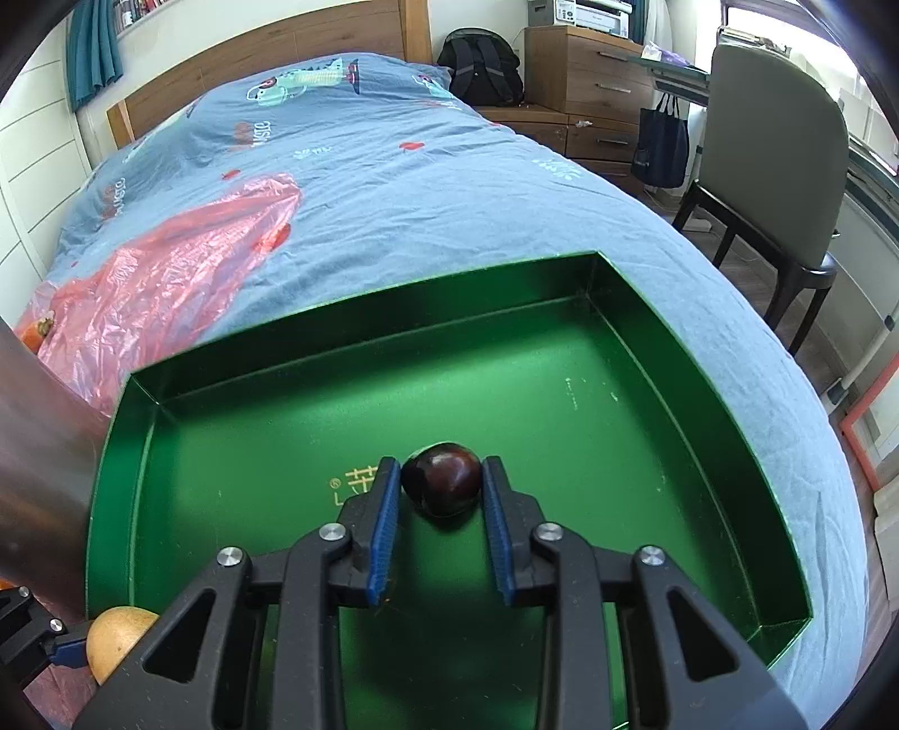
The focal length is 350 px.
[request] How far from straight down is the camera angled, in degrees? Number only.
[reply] 40
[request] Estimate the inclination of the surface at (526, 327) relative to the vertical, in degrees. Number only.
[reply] 86
